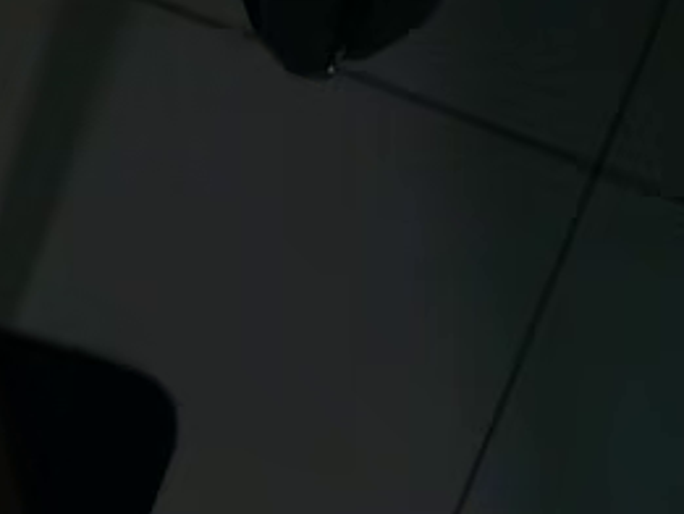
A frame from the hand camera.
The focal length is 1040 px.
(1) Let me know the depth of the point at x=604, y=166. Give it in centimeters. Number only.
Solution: 68.4
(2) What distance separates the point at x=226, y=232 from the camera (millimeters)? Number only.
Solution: 657
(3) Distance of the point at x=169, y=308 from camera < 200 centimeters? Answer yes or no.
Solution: yes
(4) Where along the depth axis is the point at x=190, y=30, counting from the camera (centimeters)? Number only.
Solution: 62.0
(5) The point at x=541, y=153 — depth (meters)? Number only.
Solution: 0.675
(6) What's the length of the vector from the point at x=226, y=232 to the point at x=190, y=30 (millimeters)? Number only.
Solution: 129
